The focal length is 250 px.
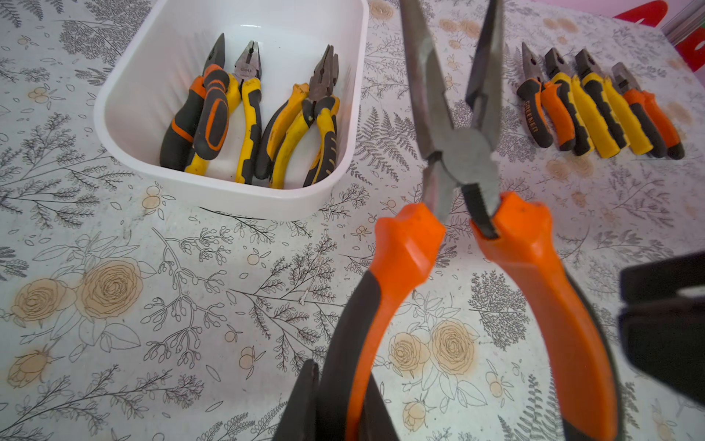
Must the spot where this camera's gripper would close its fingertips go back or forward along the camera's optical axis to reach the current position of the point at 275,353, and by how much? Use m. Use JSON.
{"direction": "forward", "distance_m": 0.080}

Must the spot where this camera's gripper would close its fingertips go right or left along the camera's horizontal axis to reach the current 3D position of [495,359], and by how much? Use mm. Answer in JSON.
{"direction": "right", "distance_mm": 121}

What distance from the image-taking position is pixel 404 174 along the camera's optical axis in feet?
0.809

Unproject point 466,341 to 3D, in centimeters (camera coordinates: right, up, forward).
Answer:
(9.8, -8.5, 19.8)

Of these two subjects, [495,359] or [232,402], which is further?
[495,359]

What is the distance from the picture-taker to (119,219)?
19.0 cm

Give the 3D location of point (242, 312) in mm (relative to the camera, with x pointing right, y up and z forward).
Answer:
(-75, -58, 181)

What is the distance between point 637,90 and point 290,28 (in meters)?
0.471

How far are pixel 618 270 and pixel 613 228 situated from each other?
4.6 cm

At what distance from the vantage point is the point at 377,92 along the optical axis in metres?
0.281

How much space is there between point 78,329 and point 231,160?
5.94 inches

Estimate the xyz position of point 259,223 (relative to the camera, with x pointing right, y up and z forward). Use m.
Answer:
(-0.071, 0.004, 0.206)

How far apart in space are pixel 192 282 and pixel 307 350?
0.096 metres

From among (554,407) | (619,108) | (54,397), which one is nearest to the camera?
(54,397)

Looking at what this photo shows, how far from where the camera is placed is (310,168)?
0.756ft

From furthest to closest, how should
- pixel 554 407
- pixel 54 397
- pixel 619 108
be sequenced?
pixel 619 108
pixel 554 407
pixel 54 397

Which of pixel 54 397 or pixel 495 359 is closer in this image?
pixel 54 397

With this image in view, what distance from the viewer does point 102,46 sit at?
243 millimetres

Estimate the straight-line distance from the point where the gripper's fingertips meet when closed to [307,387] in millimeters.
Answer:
32

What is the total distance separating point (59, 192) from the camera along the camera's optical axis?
189 mm

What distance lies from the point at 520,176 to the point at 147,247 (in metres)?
0.359

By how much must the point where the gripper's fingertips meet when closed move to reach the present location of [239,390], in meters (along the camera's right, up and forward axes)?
(-0.070, -0.050, 0.069)

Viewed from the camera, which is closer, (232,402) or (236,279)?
(232,402)

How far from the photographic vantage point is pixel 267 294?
18.8 cm

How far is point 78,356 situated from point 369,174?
246mm

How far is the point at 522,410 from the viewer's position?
0.613ft

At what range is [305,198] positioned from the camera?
0.157 m
